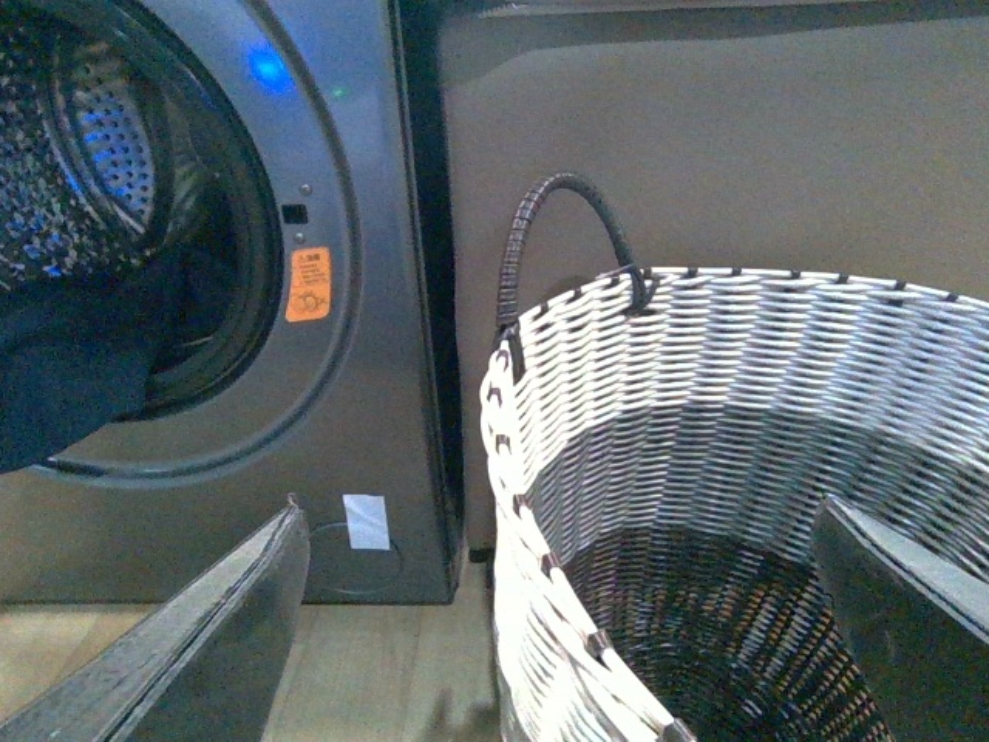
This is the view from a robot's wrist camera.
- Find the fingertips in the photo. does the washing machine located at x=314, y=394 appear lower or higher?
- The washing machine located at x=314, y=394 is higher in the photo.
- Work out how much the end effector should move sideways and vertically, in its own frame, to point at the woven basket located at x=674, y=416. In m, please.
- To line the gripper up with the woven basket located at x=674, y=416 in its own frame, it should move 0.116 metres right and 0.169 metres down.
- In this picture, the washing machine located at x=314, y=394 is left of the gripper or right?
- Should be left.
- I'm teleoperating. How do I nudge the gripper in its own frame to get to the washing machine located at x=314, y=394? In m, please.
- Move the gripper 0.155 metres left, 0.190 metres down and 0.347 metres forward.
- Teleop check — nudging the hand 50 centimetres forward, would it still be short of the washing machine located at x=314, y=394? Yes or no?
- No
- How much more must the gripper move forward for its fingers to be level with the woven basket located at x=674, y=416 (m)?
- About 0.284 metres, forward only.
